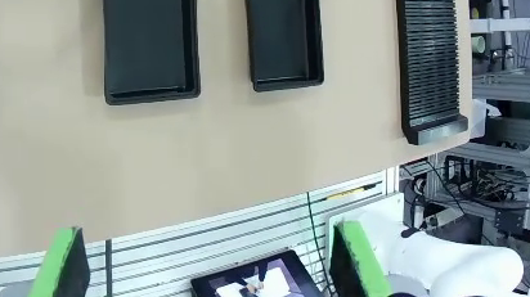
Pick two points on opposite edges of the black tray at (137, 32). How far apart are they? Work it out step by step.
Real size ≈ 13.0 cm
Endpoints: (105, 34), (196, 31)
Apparent size = √((196 − 105)² + (34 − 31)²) = 91 px
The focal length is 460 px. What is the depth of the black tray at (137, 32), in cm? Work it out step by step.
Distance from the camera = focal length × real size ÷ apparent size = 460 × 13.0 ÷ 91 = 65.7 cm
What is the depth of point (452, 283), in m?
0.727
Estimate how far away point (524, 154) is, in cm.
156.1
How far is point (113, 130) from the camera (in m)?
0.641
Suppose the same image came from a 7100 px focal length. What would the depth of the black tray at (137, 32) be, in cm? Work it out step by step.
Distance from the camera = focal length × real size ÷ apparent size = 7100 × 13.0 ÷ 91 = 1014.3 cm
